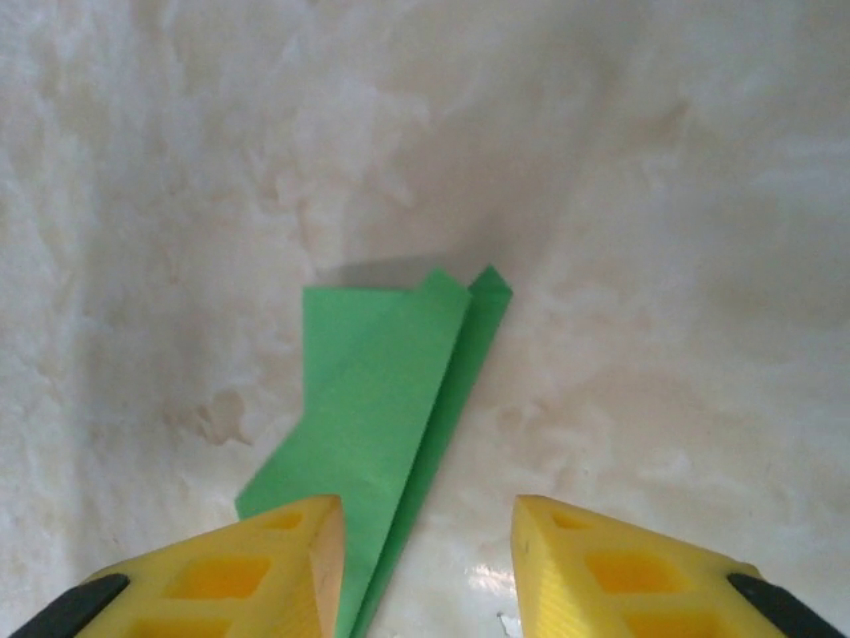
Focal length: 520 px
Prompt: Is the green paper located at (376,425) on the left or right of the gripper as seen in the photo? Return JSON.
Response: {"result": "left"}

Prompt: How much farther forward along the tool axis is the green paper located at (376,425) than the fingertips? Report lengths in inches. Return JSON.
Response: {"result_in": 3.1}

